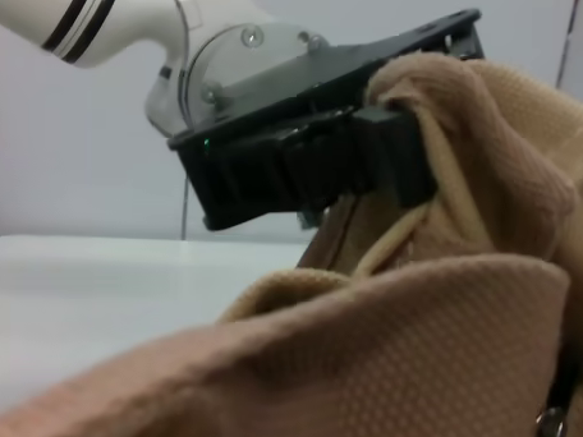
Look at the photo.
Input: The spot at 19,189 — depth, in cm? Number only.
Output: 79.4
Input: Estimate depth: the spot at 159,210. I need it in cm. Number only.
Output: 82.9
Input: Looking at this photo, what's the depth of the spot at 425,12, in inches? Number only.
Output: 31.4
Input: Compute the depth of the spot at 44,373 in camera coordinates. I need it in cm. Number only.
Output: 59.1
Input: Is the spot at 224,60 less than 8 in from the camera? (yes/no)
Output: no
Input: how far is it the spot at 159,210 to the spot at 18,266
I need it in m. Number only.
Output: 0.151
